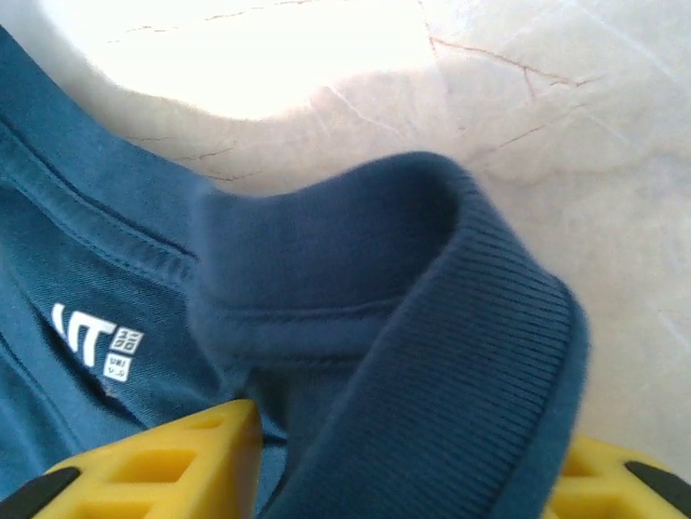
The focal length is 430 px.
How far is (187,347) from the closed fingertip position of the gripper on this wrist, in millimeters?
40

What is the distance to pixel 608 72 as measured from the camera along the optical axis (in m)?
0.066

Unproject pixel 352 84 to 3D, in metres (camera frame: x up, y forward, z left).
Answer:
(0.035, 0.085, -0.002)

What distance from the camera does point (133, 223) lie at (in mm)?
102

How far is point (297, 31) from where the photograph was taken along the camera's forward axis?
0.288 ft

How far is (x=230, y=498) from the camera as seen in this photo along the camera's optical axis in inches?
2.65

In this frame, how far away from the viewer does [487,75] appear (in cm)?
7.3

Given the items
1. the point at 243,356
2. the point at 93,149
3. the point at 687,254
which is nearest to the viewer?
the point at 687,254

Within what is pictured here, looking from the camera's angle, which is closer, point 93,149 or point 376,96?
point 376,96

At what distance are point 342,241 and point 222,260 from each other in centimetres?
2.8

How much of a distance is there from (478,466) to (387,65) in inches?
2.74

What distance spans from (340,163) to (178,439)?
61mm

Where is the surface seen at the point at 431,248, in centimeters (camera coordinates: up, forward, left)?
(0.2, 7.3, -1.6)

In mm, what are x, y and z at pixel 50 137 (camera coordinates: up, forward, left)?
(33, 113, 78)

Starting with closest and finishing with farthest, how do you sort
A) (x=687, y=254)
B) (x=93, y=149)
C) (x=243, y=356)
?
(x=687, y=254), (x=243, y=356), (x=93, y=149)

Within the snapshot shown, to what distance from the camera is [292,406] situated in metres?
0.086

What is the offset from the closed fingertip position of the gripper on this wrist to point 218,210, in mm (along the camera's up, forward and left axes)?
(46, 0, 28)

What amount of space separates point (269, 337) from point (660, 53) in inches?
3.17

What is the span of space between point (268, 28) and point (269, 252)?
1.91 inches

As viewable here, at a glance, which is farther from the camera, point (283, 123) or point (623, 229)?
point (283, 123)

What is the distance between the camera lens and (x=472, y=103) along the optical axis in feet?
0.248

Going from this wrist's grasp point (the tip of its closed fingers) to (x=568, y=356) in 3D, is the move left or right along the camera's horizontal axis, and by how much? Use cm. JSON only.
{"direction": "right", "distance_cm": 2.9}

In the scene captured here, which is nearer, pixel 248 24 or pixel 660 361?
pixel 660 361

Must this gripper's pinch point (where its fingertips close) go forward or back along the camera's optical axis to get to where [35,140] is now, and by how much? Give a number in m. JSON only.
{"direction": "forward", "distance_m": 0.021}

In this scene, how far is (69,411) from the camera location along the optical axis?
0.121 meters

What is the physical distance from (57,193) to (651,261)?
0.433 ft

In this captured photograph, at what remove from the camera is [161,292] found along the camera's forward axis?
0.099m
